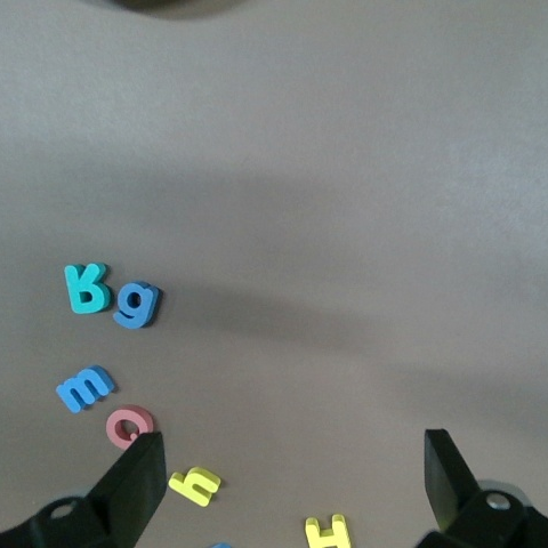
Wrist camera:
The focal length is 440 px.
Prompt: What is the fingertip distance to the blue letter near (137,296)?
Response: 19.0 cm.

